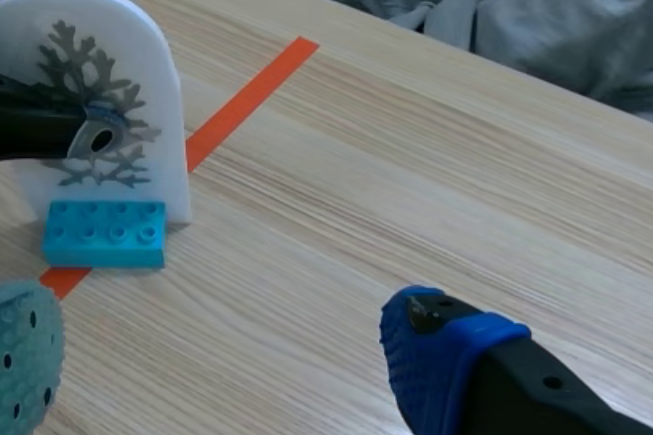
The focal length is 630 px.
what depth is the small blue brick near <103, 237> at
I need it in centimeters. Its depth is about 34 cm.
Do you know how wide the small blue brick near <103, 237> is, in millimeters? I'd say 38 mm.
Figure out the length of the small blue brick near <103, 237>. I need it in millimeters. Roughly 66 mm.
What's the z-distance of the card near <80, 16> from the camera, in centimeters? Approximately 26 cm.
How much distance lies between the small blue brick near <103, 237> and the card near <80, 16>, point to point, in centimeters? Roughly 12 cm.
